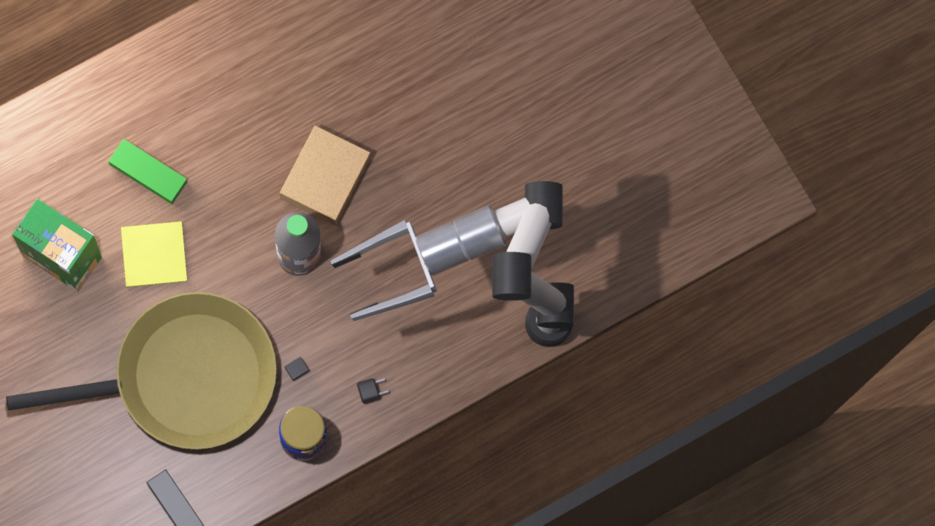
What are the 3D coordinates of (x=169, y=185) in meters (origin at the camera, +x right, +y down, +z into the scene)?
(-0.457, -0.119, 4.565)

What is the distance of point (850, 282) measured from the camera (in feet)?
17.863

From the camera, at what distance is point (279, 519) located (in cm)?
531.0

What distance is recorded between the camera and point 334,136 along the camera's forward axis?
4.575 meters

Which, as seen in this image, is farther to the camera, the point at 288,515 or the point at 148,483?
the point at 288,515

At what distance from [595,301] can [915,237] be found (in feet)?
3.571

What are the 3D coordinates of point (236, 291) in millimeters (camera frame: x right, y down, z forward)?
(-354, 43, 4561)

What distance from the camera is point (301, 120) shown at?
462.0 cm

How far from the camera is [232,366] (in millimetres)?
4533

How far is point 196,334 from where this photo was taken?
4541 mm

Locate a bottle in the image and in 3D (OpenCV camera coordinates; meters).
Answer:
(298, 243), at (-0.250, -0.029, 4.403)

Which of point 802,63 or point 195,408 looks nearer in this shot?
point 195,408

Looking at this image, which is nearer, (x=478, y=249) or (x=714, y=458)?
(x=478, y=249)

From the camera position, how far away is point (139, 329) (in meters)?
4.511

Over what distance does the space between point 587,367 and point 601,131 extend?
2.787 ft

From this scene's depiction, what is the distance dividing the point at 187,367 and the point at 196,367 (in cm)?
1.4

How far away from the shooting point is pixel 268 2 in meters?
4.656

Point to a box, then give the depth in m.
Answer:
(57, 245), 4.398 m

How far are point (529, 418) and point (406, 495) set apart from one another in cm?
26.3
